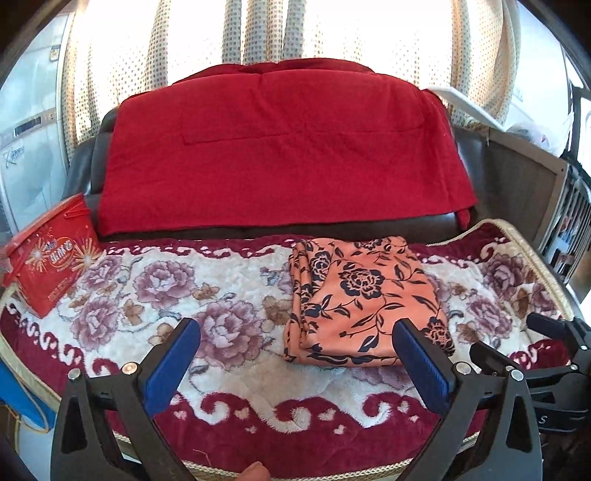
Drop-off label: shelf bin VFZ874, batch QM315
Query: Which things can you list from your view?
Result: Sofa, red fabric, floral seat cover, patterned cloth, red container, curtain, grippers
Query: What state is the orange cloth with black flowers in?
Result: It is folded into a rough square.
Query: Between the red blanket at column 281, row 148 and the flowered blanket at column 166, row 296, what's closest to the camera?
Result: The flowered blanket
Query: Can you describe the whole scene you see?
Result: I see a dark sofa in front of a patterned curtain, with red fabric draped over its back and a floral cover on its seat. A patterned cloth lies on the seat, and a red container with printed fireworks stands at the left. Black gripper jaws with blue pads reach in from the bottom and right edges.
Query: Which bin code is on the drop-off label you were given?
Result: VFZ874
